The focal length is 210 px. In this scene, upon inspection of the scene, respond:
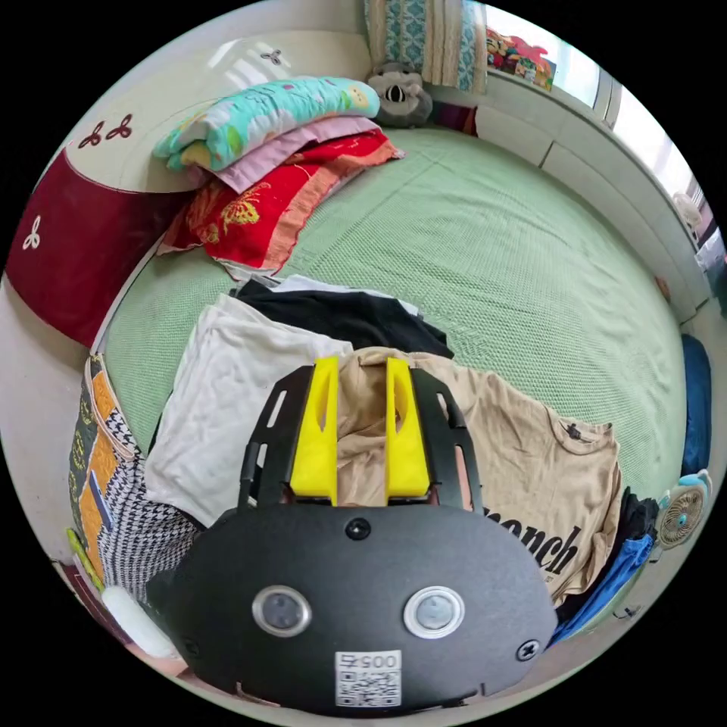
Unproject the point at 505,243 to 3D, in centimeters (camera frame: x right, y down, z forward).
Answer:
(33.1, -29.6, 38.9)

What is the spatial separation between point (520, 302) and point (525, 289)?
46mm

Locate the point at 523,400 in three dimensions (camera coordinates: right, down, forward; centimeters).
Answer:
(24.1, 5.0, 26.9)

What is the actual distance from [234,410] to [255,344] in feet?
0.29

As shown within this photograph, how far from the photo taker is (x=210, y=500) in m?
0.23

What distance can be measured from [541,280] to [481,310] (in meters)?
0.21

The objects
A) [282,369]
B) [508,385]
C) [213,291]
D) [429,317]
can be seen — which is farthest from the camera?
[213,291]

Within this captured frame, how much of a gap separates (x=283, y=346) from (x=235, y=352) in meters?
0.07

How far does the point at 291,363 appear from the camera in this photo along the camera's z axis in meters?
0.24

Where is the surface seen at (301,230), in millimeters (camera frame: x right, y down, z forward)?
(-152, -322, 424)

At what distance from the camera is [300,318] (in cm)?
24.6

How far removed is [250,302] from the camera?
0.26m

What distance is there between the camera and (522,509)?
9.68 inches

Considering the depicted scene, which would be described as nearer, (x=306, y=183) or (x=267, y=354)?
(x=267, y=354)

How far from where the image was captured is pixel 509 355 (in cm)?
31.1

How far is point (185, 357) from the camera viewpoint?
236mm

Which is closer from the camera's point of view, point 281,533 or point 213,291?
point 281,533

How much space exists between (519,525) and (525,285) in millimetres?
457

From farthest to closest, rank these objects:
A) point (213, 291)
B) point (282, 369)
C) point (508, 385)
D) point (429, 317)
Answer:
point (213, 291) → point (429, 317) → point (508, 385) → point (282, 369)

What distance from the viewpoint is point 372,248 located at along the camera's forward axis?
39.5cm

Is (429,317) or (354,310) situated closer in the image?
(354,310)

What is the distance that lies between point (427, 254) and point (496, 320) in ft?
0.61

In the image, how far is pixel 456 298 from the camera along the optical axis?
34.4 centimetres
